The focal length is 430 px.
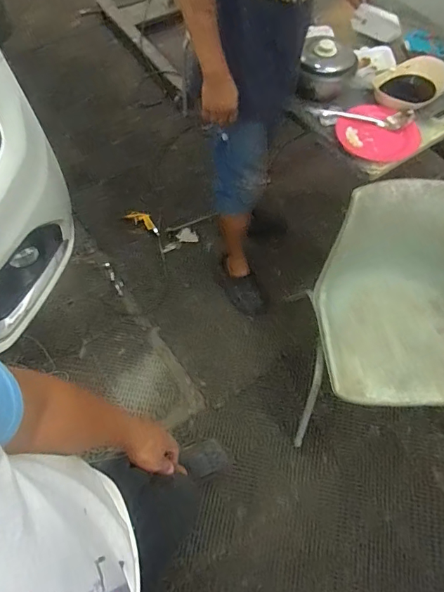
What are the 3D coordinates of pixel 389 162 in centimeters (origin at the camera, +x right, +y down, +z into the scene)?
(48.3, -38.4, 124.8)

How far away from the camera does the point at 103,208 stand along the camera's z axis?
78.12 inches

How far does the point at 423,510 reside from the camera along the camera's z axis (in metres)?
1.380

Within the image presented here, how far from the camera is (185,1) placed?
1.001 meters

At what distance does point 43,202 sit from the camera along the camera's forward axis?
3.899ft

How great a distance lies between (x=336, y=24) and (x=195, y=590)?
1.906 meters

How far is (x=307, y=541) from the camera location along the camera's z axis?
132.9 cm

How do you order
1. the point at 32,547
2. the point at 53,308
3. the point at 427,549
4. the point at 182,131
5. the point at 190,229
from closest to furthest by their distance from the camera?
the point at 32,547 < the point at 427,549 < the point at 53,308 < the point at 190,229 < the point at 182,131

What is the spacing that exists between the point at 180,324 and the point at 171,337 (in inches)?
2.47

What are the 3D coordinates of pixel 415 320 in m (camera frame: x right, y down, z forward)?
(0.590, 0.076, 1.320)

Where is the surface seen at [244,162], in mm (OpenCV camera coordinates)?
(68, -394, 1281)

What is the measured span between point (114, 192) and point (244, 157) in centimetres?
97.4

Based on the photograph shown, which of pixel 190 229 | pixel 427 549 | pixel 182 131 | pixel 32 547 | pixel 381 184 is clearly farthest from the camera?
pixel 182 131

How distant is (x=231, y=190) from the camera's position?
1354 millimetres

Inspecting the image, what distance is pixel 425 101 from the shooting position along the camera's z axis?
4.448 feet

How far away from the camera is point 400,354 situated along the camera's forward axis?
49.00 inches

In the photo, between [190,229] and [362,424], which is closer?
[362,424]

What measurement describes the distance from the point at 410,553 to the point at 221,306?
1021 millimetres

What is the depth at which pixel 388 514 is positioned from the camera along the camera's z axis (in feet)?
4.546

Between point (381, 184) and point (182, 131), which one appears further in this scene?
point (182, 131)

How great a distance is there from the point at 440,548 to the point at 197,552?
2.452 feet

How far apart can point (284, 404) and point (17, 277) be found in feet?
3.114

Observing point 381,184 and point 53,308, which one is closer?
point 381,184
